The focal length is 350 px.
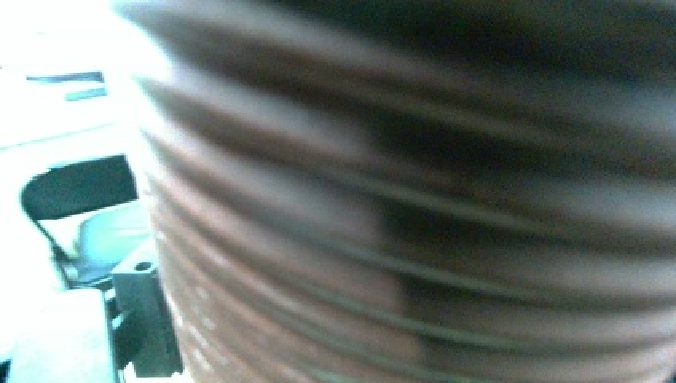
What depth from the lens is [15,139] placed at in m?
1.11

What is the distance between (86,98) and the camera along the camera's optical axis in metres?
1.37

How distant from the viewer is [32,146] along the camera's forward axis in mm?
1147

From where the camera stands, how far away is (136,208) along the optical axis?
1.22 meters

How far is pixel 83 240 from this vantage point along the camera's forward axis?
1.07m

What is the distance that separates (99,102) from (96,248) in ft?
2.06

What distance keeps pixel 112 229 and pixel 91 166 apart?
1.309ft

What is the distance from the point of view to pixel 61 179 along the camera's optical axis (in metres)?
0.79

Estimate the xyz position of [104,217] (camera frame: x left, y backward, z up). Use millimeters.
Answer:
(799, -1173, -89)

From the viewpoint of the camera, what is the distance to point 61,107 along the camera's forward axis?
1.27 m

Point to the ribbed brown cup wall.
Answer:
(399, 208)

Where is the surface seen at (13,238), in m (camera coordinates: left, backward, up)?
(1.048, -1.110, -0.151)

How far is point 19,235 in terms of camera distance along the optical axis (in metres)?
1.11
